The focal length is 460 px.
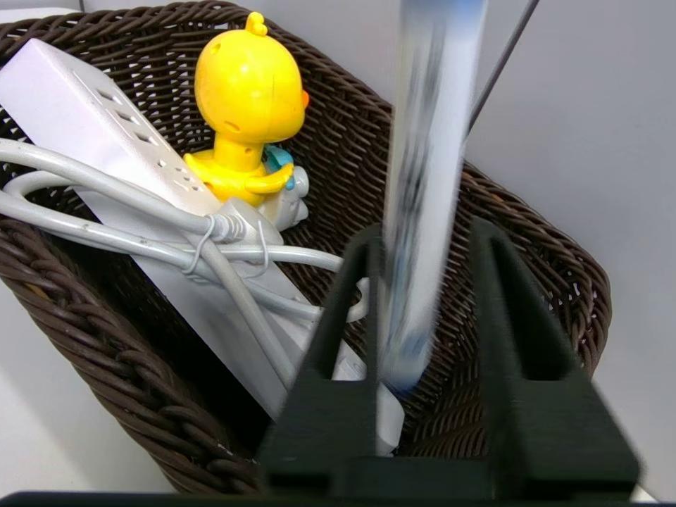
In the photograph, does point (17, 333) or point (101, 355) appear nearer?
point (101, 355)

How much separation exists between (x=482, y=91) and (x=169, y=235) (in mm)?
166

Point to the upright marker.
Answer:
[420, 177]

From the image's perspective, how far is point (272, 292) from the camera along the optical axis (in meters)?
0.184

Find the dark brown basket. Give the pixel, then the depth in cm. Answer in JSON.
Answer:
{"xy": [70, 332], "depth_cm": 14.1}

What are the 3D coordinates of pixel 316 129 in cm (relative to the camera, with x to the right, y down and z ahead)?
(-1.3, -7.9, 29.2)

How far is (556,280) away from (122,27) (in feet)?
0.872

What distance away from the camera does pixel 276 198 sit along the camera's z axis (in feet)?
0.879

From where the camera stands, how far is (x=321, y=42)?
29.0 centimetres

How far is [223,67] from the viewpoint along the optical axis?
0.718 ft

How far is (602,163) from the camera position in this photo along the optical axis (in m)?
0.205

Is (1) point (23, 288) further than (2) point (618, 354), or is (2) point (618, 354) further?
(2) point (618, 354)

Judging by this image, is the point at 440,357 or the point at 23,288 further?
the point at 440,357

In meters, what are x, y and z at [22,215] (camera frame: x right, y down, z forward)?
(-0.102, -0.012, 0.158)

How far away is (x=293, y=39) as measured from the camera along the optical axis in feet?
0.956

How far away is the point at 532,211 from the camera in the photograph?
0.231 meters

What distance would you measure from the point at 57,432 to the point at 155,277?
0.302 ft

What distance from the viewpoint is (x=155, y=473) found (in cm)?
21.3

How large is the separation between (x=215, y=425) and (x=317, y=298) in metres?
0.150
